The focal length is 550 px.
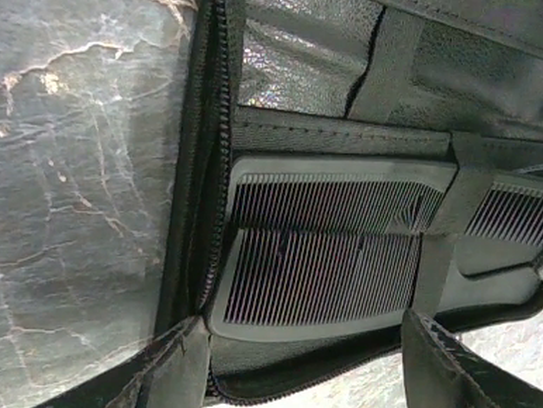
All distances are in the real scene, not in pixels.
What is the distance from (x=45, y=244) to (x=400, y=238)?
0.11 metres

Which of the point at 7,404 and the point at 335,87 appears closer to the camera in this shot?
the point at 7,404

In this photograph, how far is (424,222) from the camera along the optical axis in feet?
0.63

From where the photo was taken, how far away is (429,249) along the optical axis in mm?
200

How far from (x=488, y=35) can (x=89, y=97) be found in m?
0.12

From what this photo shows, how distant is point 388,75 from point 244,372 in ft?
0.32

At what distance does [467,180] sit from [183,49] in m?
0.11

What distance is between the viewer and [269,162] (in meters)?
0.14

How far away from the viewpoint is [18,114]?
114 millimetres

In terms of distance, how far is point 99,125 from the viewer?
12.4cm

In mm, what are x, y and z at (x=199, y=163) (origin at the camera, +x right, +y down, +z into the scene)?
(-17, -9, 134)

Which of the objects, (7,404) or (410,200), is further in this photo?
(410,200)

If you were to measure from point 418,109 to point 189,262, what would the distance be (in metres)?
0.09

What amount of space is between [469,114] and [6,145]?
14.7cm

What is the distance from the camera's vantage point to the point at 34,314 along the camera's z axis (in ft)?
0.42

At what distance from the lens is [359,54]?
0.15m

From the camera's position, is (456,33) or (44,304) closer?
(44,304)

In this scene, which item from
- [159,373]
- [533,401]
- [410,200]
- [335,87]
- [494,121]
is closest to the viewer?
[533,401]

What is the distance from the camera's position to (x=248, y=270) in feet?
0.48

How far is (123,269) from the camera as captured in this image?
138 millimetres

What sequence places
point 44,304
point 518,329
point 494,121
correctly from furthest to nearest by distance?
point 518,329 > point 494,121 > point 44,304

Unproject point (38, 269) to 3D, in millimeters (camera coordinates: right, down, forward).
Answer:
(-52, 15, 125)

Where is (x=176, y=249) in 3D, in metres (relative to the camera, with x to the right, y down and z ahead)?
(-0.024, 0.012, 0.140)
